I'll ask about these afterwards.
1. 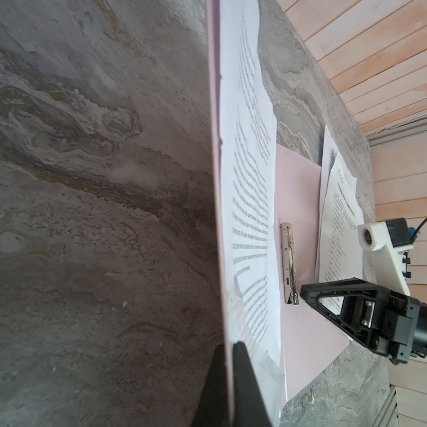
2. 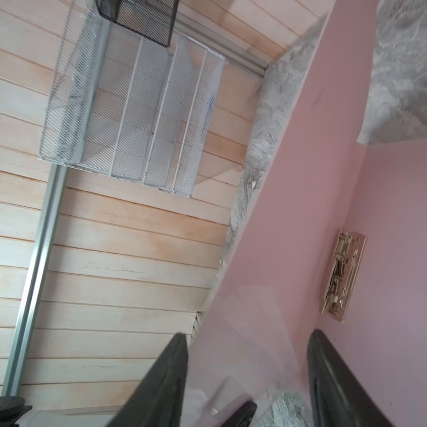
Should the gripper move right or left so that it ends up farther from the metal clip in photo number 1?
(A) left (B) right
(A)
